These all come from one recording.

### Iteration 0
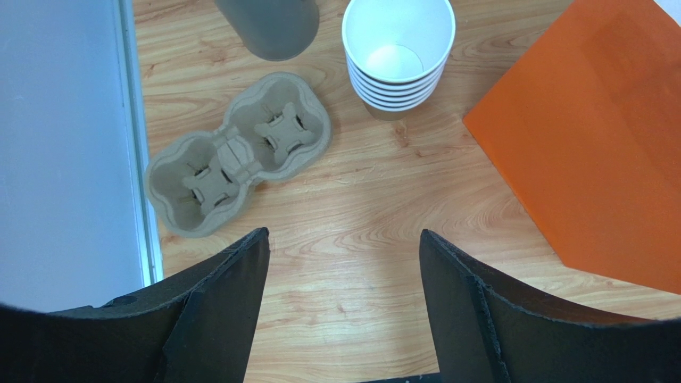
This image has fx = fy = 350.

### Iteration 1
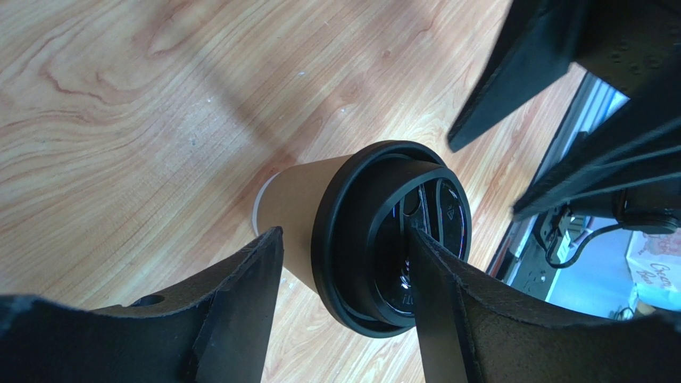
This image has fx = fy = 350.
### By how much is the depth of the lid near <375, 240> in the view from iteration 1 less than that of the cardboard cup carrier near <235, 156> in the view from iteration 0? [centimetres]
23.7 centimeters

